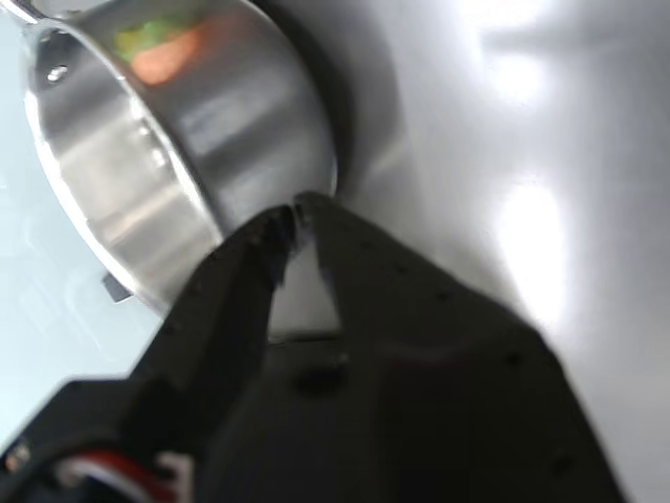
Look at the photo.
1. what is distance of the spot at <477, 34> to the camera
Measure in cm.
about 15.4 centimeters
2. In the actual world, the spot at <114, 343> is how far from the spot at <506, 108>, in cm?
about 56.8 centimeters
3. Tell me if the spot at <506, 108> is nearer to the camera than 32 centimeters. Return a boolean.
true
